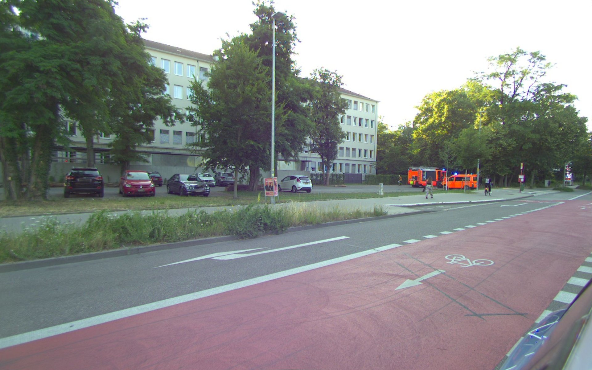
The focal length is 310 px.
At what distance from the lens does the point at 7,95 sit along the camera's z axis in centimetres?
1057

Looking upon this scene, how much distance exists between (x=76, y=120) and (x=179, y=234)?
12.4 meters

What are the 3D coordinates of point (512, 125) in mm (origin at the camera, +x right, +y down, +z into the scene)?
(33092, -8062, 45999)

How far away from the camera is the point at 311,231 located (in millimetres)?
8809

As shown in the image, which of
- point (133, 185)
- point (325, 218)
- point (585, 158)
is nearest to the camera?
point (325, 218)

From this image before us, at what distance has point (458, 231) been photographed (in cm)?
887

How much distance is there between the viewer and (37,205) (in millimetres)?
12069

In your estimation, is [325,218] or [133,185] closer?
[325,218]

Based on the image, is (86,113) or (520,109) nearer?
(86,113)

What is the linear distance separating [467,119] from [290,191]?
5304 centimetres

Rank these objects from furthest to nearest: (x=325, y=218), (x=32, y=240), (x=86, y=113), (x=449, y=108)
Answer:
(x=449, y=108) > (x=86, y=113) > (x=325, y=218) > (x=32, y=240)

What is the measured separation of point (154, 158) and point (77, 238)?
3039 cm

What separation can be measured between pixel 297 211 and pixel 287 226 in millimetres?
1022

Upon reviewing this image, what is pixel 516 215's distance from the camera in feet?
42.4

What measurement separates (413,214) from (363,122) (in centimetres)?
5506

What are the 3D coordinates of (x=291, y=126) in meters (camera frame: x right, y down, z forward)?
(-0.01, -4.09, 23.50)

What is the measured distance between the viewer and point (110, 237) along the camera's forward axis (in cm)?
648

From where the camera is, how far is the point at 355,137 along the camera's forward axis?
65242 millimetres

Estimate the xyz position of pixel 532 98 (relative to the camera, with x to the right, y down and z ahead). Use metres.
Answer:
(34.58, -11.51, 44.05)

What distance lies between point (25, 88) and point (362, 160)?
2383 inches

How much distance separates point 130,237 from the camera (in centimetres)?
673

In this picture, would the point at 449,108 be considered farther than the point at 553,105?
Yes

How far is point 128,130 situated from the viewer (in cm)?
2824
